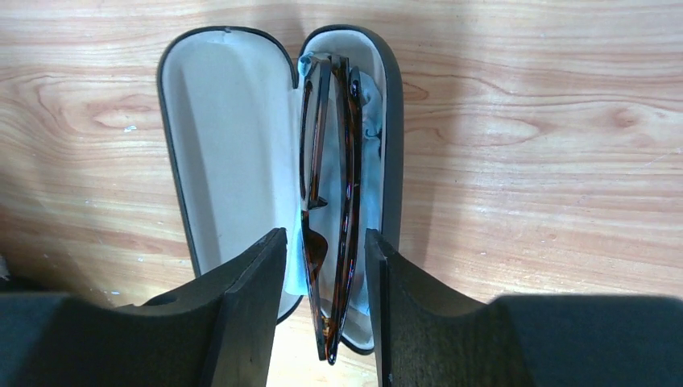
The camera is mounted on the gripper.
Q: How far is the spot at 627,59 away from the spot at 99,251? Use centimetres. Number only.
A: 34.6
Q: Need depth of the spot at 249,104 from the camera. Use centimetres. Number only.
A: 15.8
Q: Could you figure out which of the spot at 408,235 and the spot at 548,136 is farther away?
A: spot at 408,235
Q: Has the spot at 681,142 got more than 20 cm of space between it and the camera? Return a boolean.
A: False
